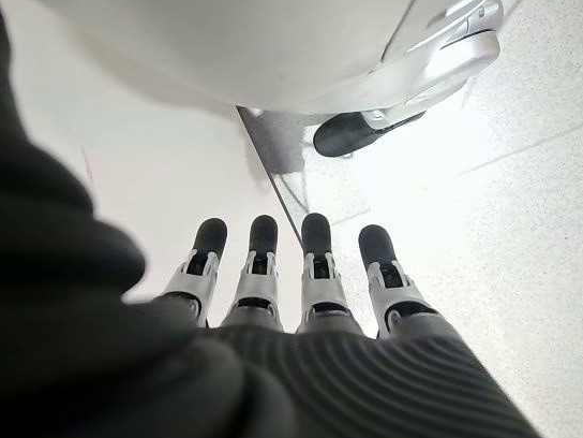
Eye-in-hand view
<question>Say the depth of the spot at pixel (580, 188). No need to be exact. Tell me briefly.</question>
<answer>In camera coordinates, the spot at pixel (580, 188) has a depth of 55 cm.</answer>
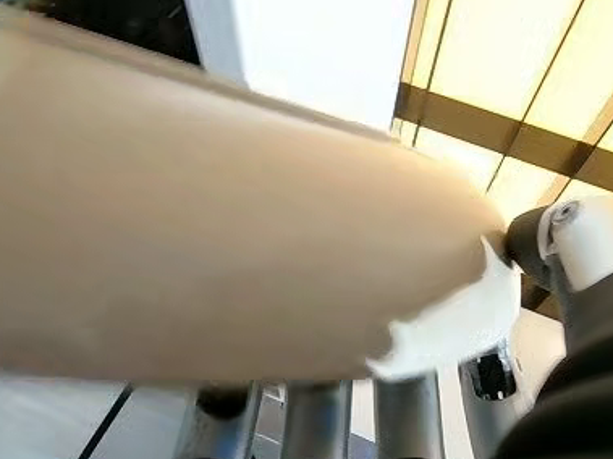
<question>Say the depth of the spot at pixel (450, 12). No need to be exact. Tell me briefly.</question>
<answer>In camera coordinates, the spot at pixel (450, 12) has a depth of 90 cm.</answer>
